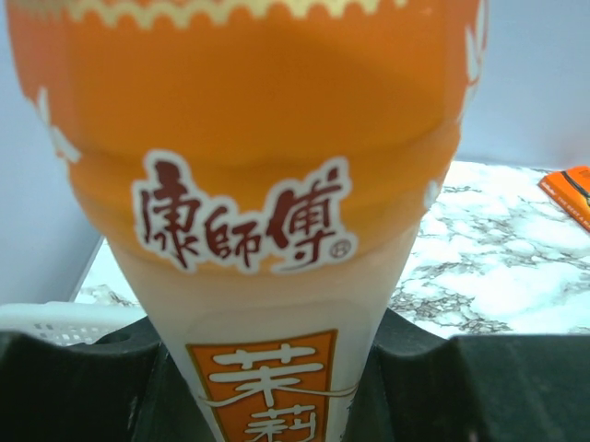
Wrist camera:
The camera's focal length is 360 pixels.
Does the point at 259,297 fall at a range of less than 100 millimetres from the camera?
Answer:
Yep
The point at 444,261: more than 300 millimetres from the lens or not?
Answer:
Yep
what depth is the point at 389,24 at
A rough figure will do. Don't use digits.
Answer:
Forty-one millimetres
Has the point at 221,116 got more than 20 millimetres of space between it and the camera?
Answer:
Yep
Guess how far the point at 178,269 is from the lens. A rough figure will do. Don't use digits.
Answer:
Fifty-four millimetres
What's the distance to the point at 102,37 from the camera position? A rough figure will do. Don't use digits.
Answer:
Thirty-eight millimetres
